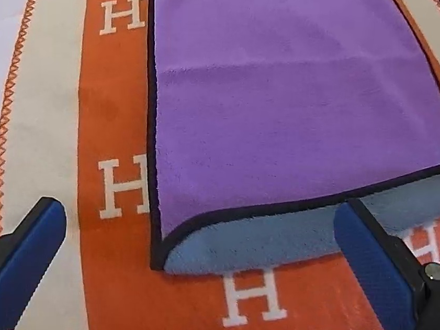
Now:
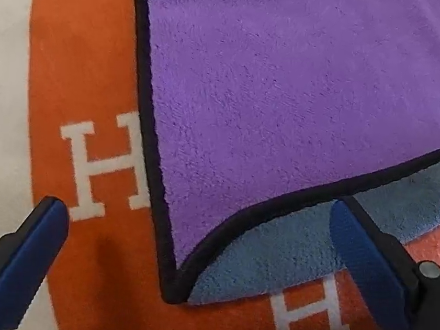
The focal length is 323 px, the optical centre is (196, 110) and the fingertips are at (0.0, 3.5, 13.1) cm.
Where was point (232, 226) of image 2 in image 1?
[191, 223]
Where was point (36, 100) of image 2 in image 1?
[82, 143]
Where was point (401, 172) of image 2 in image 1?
[327, 201]
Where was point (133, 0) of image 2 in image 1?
[147, 79]
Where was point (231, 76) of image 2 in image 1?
[205, 132]
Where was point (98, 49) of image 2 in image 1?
[123, 112]
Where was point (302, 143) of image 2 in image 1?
[248, 177]
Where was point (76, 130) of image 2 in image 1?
[107, 164]
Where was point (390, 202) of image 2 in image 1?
[314, 222]
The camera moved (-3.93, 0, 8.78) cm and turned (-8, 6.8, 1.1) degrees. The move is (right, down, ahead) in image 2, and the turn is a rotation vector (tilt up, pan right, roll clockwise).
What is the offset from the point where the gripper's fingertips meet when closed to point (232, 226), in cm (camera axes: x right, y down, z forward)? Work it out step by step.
In image 1: (191, 223)
Lens distortion: small
Corrected for the turn = (191, 223) rotated by (8, -6.8, -1.1) degrees = (155, 176)
Disparity in x = 155 − 232 = -77 px
Pixels from centre = 155 − 196 = -41 px
Depth = (focal length × move right − pixels from centre × move ahead) / disparity = (323 × (-3.93) − (-41) × 8.78) / (-77) = (-1269.39 − (-359.98)) / (-77) = -909.41 / (-77) = 11.8 cm
Right of the camera ≈ 1.4 cm
Down from the camera ≈ 4.5 cm
Offset = (right, down, depth) − fingertips = (1.4, 4.5, 11.8) − (0.0, 3.5, 13.1) = (1.4, 1.0, -1.3) cm
Between the fingers? yes
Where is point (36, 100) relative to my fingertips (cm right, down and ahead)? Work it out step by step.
In image 1: (82, 143)
Lens distortion: too large to triangulate
Depth ≈ 15.0 cm
Right of the camera ≈ -8.2 cm
Down from the camera ≈ -0.5 cm
Offset = (right, down, depth) − fingertips = (-8.2, -0.5, 15.0) − (0.0, 3.5, 13.1) = (-8.2, -4.0, 1.9) cm
Between the fingers? no
